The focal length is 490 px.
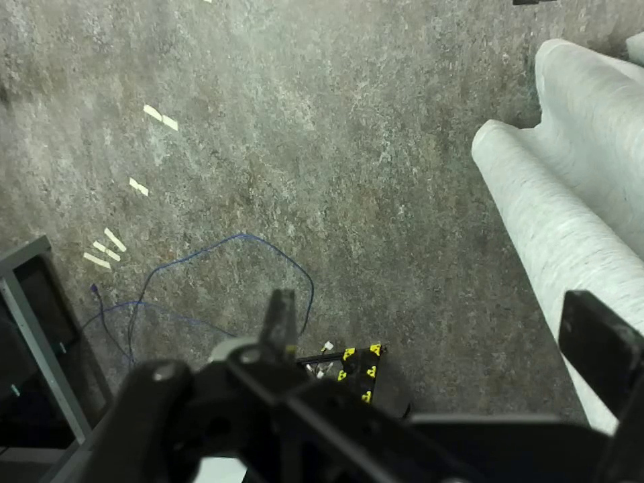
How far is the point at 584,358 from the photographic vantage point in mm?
143

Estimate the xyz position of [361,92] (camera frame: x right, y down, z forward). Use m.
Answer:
(0.118, -0.438, 1.449)

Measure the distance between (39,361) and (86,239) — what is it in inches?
22.80

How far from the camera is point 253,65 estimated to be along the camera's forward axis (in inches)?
58.96

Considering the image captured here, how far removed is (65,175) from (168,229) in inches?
17.16

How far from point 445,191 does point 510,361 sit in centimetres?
66.0

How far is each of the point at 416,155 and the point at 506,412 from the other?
1.01m

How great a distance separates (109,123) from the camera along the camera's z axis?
171.9 centimetres

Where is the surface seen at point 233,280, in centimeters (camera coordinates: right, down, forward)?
(-33.5, 14.7, 188.0)

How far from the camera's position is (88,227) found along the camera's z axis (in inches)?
76.90

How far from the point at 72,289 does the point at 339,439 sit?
7.610 feet

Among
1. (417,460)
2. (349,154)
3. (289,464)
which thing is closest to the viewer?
(417,460)

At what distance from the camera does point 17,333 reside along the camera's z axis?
206.1cm

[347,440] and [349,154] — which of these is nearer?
[347,440]

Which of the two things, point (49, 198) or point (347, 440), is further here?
point (49, 198)

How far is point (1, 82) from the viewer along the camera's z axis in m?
1.76

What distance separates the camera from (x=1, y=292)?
6.518 ft

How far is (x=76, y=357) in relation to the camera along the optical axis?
2.31 metres

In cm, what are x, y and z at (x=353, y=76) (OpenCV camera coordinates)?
(9.1, -48.2, 143.5)

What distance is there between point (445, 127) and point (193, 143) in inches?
32.62

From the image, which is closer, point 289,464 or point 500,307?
point 289,464

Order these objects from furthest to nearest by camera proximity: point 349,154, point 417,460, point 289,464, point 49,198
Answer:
point 49,198
point 349,154
point 289,464
point 417,460

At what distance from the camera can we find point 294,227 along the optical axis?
1707mm
